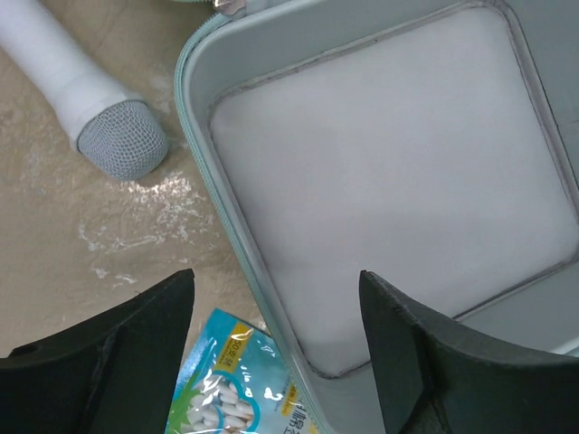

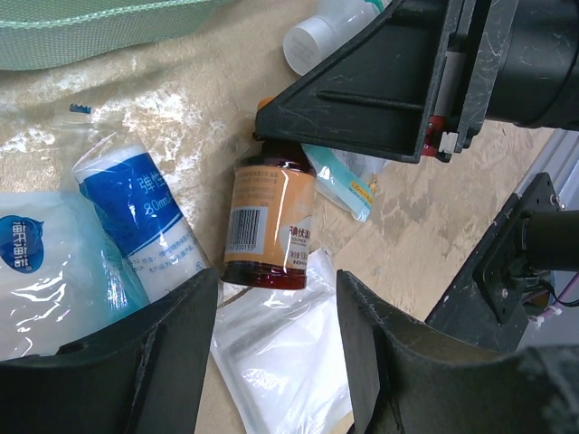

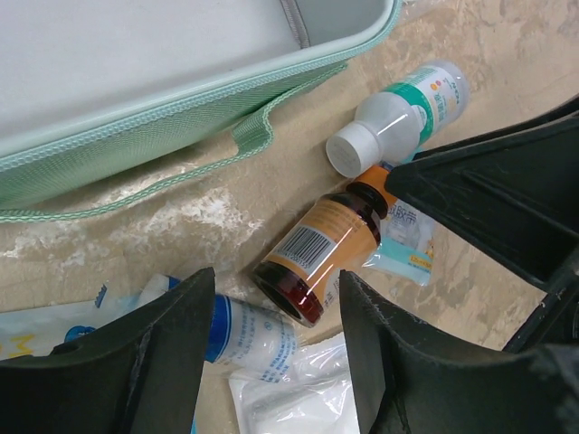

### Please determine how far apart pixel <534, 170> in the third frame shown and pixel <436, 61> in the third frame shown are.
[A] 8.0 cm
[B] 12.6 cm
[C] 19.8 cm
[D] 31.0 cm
B

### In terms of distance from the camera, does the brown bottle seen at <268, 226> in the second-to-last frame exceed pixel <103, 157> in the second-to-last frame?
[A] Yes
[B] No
A

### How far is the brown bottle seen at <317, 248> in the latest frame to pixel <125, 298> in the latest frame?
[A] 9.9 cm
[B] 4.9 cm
A

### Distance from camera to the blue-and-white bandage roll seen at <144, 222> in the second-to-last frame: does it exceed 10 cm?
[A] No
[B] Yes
B

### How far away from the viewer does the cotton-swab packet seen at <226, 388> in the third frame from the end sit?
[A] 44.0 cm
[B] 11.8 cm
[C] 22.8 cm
C

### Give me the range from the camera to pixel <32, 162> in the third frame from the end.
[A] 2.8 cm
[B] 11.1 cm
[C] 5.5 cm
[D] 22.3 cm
D

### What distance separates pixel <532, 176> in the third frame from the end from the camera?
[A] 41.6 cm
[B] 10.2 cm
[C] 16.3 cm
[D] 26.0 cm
D

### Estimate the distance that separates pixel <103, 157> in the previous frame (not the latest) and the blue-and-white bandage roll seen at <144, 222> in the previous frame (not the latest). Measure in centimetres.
3.0 cm

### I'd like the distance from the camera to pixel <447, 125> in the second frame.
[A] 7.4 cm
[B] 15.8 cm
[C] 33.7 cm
B

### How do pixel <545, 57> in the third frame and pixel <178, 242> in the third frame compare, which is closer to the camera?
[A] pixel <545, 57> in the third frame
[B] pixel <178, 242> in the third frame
B

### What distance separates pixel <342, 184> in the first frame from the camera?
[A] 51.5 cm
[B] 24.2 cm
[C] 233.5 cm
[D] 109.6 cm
B

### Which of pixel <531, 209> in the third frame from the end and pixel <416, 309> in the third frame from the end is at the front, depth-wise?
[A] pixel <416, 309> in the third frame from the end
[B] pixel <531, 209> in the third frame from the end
A

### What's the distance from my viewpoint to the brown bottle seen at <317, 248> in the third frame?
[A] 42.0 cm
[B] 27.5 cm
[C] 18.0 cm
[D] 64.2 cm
C

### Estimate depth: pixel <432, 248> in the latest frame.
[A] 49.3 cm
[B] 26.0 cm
B

